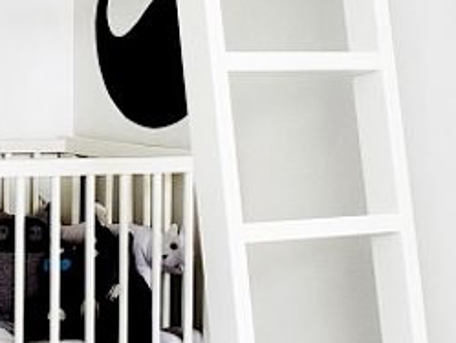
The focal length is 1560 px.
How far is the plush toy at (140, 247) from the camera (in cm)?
313.1
